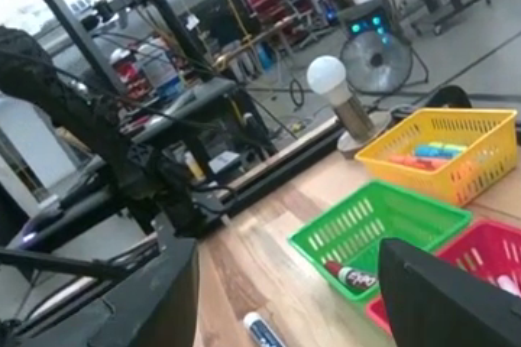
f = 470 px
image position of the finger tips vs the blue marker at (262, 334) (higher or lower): Higher.
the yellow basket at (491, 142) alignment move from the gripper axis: Right 22.6 cm and down 7.4 cm.
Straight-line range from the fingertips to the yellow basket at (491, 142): 40.9 cm.
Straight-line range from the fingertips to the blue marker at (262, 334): 34.3 cm.
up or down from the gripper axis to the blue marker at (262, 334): Down.
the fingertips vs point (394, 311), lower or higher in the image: Higher.
